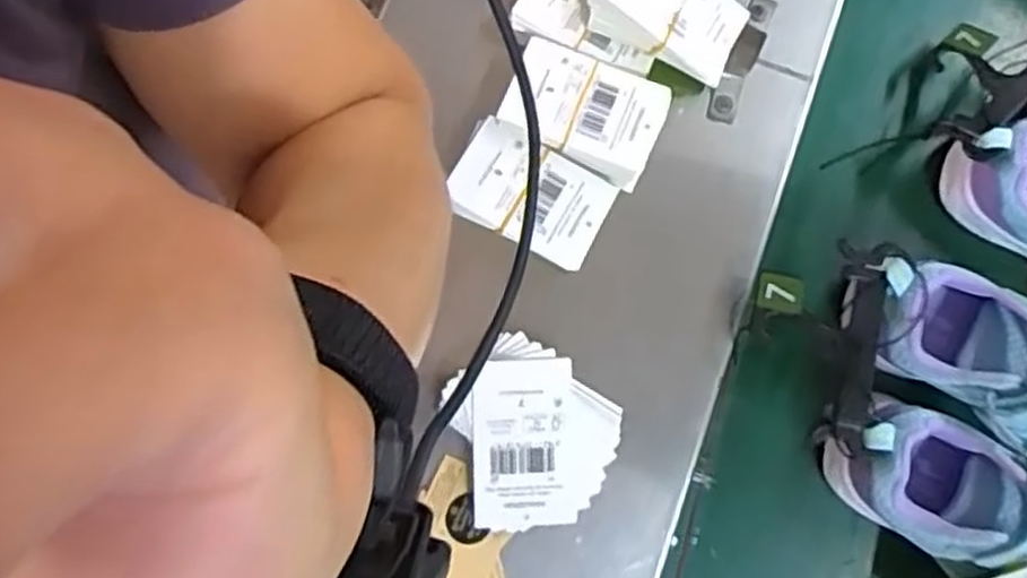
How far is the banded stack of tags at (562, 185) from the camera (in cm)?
44.2
